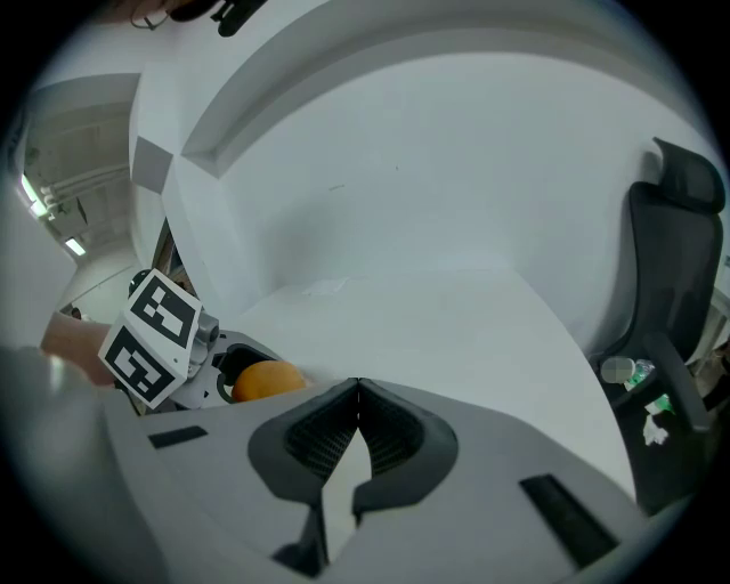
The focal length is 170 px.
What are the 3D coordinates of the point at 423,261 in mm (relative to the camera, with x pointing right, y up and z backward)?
(162, 83, -455)

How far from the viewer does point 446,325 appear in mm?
268

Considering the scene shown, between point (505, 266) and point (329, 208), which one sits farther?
point (329, 208)

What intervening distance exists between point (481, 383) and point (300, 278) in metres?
0.639

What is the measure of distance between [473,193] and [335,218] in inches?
14.70

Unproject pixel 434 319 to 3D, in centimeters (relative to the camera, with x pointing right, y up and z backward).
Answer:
(12.2, -5.0, -28.9)

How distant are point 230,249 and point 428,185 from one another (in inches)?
32.61

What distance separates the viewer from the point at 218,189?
57.6 centimetres

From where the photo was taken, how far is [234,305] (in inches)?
27.00

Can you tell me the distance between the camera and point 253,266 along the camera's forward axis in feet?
2.394

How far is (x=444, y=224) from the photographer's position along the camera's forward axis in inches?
15.38

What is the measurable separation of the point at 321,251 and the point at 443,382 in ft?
1.661

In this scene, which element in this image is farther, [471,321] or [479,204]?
[479,204]

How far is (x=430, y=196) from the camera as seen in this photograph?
37.2cm

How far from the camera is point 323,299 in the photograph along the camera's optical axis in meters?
0.473

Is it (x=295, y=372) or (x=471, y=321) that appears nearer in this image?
(x=295, y=372)

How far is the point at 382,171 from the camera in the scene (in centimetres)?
38.0
